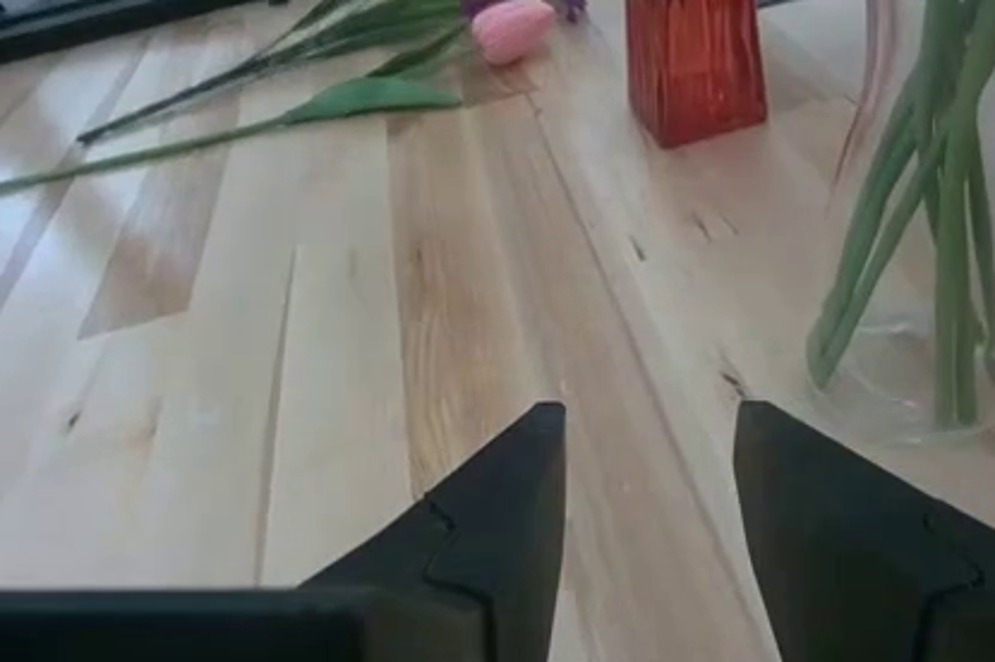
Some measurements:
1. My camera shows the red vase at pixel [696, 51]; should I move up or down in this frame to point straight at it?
Up.
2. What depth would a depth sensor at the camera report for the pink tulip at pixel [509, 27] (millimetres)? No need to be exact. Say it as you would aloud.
Four hundred thirty-five millimetres.
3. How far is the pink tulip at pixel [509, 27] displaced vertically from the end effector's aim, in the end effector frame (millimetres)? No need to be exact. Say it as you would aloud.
Up by forty-three millimetres.
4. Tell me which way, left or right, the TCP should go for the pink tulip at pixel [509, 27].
Left.
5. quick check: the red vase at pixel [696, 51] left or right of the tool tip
Right.
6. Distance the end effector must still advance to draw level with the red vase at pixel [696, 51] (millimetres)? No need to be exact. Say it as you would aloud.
Two hundred forty-nine millimetres.
